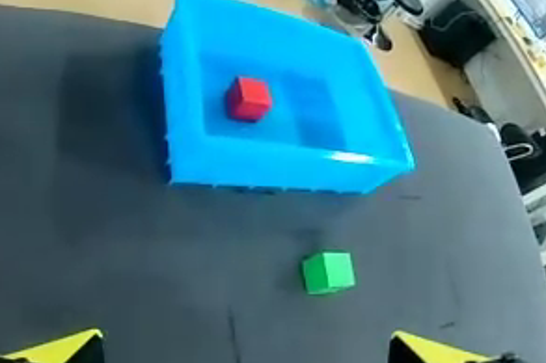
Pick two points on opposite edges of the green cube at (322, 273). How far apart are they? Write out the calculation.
Real size ≈ 3.8 cm
Edge pixels: (305, 277), (350, 268)
Size in the image = √((350 - 305)² + (277 - 268)²) = 46 px
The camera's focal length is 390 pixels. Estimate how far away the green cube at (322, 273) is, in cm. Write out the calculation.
Depth = focal length × real size / size in the image = 390 × 3.8 / 46 = 32.2 cm
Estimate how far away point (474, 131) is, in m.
0.651
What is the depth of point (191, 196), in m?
0.309
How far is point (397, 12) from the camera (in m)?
2.496
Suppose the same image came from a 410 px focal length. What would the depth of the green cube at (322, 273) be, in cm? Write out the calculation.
Depth = focal length × real size / size in the image = 410 × 3.8 / 46 = 33.9 cm
